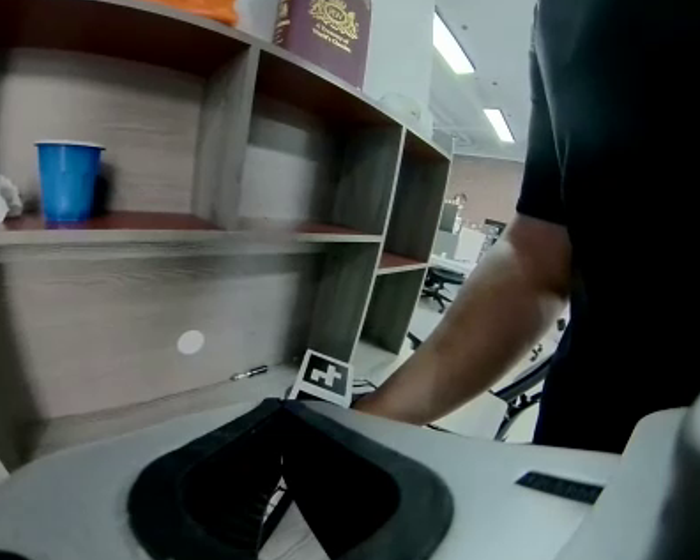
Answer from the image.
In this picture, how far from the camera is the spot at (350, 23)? 347 millimetres
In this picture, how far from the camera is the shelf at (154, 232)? 205 millimetres
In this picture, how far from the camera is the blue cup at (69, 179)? 148 millimetres
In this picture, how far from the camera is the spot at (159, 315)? 353 millimetres
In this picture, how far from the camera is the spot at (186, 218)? 292 millimetres
